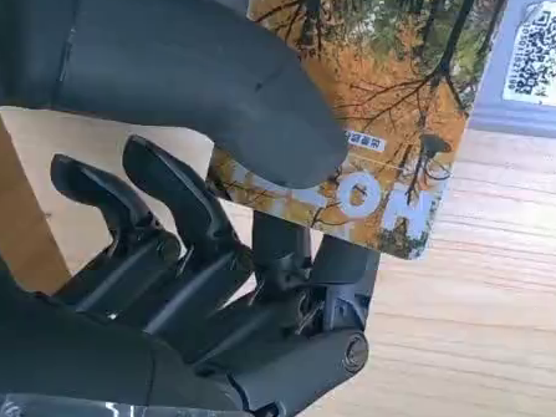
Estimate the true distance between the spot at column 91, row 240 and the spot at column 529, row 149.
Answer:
19.9 centimeters
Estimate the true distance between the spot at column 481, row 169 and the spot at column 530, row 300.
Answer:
6.0 centimeters
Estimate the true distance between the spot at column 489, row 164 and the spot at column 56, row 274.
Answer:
20.7 centimeters
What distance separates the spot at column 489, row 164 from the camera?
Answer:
18.0 centimeters
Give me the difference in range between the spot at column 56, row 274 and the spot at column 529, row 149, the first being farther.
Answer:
9.7 centimeters
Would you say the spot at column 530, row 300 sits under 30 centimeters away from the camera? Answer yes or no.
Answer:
Yes
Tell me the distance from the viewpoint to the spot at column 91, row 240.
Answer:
26.6 centimeters
